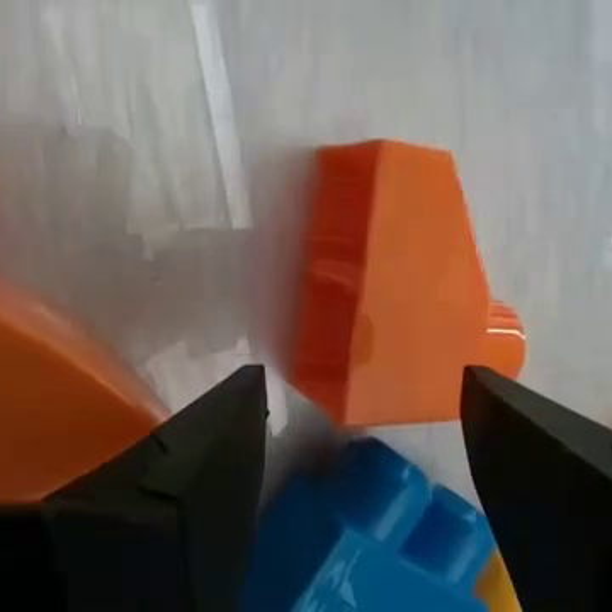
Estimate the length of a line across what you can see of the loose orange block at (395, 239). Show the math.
Real span ~ 6.9 cm
Edge pixels: (388, 140), (409, 422)
Apparent span = sqrt((409 - 388)**2 + (422 - 140)**2) = 283 px
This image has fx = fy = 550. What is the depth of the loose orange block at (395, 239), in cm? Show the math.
Depth = focal length * real span / apparent span = 550 * 6.9 / 283 = 13.4 cm
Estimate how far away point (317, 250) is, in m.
0.147
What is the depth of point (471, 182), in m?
0.171
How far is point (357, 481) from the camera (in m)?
0.149
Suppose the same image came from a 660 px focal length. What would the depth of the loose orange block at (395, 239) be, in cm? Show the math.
Depth = focal length * real span / apparent span = 660 * 6.9 / 283 = 16.1 cm
